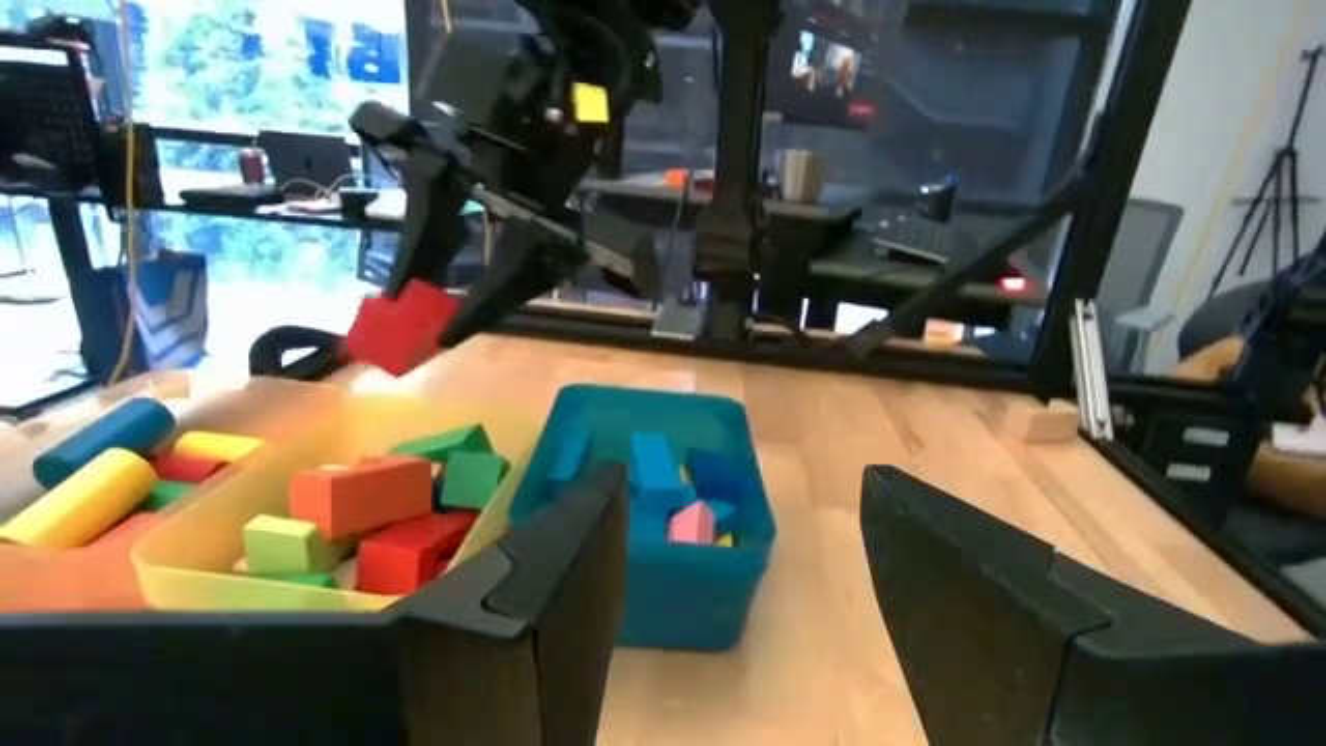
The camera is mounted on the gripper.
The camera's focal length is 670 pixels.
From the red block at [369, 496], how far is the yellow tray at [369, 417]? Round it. 11 centimetres
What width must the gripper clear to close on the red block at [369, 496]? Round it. 3 centimetres
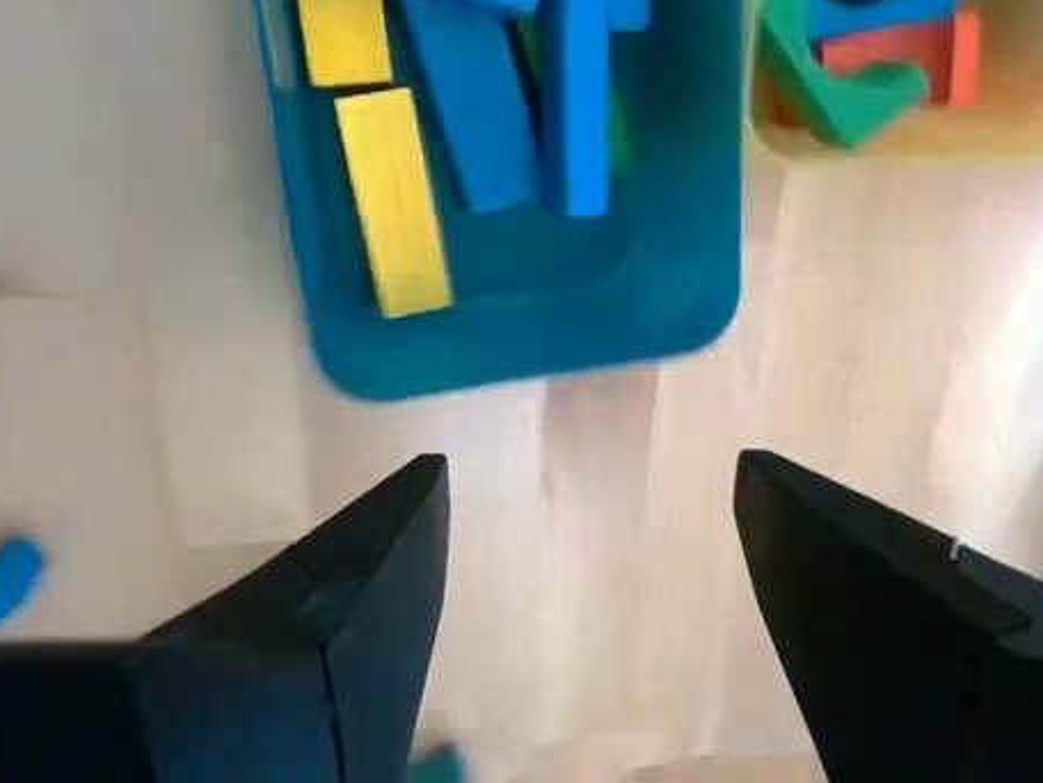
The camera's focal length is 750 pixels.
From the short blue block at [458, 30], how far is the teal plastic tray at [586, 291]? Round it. 10 centimetres
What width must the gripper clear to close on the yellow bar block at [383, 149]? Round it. 2 centimetres
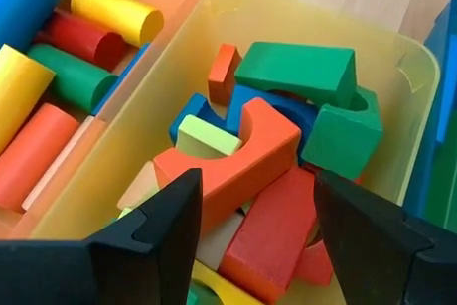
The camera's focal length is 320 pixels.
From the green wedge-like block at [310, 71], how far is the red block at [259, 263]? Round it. 10 centimetres
